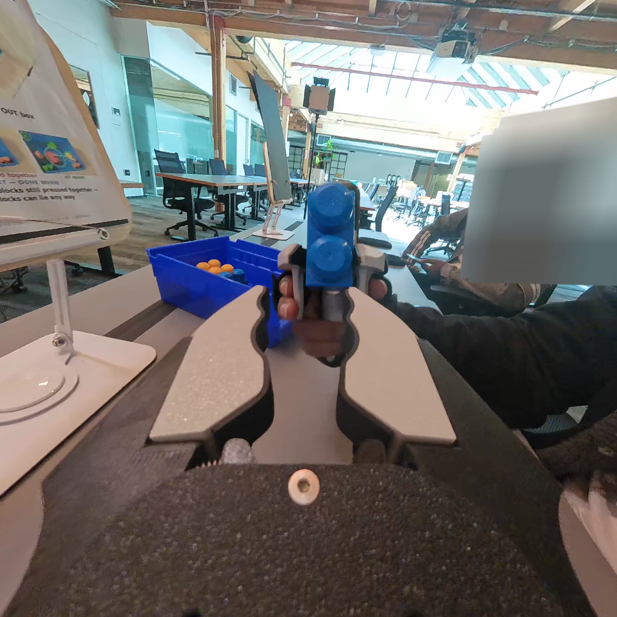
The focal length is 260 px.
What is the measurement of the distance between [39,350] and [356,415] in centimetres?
46.7

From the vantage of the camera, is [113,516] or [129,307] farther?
[129,307]

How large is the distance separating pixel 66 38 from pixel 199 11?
1980 mm

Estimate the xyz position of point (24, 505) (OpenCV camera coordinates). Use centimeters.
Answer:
(-22.4, 15.5, 20.4)

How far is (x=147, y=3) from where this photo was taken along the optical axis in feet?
13.447

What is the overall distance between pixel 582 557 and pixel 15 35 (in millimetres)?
709

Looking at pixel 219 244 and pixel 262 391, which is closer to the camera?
pixel 262 391

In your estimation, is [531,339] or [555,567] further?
[531,339]

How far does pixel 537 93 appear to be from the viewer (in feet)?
15.053

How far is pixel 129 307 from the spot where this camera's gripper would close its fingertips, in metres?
0.475

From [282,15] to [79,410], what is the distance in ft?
18.618

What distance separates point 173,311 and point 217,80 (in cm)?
567.5

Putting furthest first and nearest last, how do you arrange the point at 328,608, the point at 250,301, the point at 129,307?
1. the point at 129,307
2. the point at 250,301
3. the point at 328,608

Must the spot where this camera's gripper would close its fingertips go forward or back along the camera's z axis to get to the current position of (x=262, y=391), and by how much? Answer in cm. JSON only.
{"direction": "back", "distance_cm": 7.2}

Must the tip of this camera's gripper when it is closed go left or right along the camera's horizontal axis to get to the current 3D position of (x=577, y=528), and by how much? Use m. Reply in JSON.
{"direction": "right", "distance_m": 0.255}

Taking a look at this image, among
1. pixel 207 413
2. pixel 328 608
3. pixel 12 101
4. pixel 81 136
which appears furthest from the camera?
pixel 81 136

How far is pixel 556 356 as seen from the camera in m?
0.326

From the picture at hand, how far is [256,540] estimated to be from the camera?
42mm

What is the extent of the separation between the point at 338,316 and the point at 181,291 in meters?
0.343

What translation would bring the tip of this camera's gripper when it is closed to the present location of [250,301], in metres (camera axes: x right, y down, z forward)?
(-0.024, 0.006, -0.032)

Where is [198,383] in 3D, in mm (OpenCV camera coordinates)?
(-31, 21, 74)

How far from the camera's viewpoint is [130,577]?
0.126 feet

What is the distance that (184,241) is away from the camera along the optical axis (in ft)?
11.147

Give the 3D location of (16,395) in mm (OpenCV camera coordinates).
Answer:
(-311, 92, 276)

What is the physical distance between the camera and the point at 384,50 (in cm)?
401.2

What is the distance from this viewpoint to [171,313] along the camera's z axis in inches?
18.97

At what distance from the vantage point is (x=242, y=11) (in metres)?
3.887
